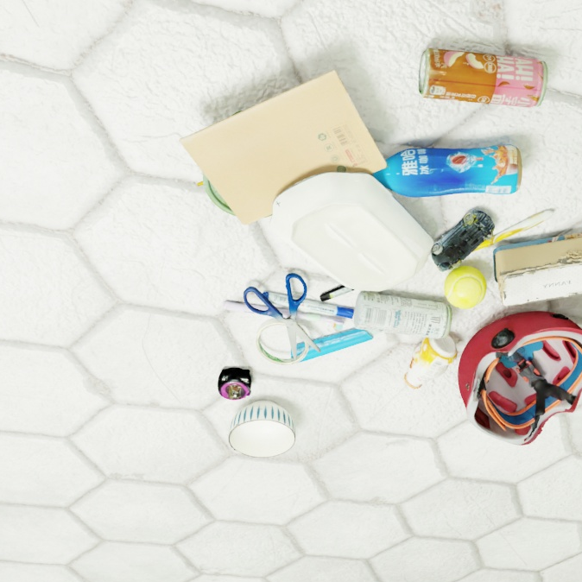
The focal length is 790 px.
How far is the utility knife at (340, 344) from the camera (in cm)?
129.3
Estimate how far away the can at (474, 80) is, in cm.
94.7
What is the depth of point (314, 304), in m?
1.223
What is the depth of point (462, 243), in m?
1.129
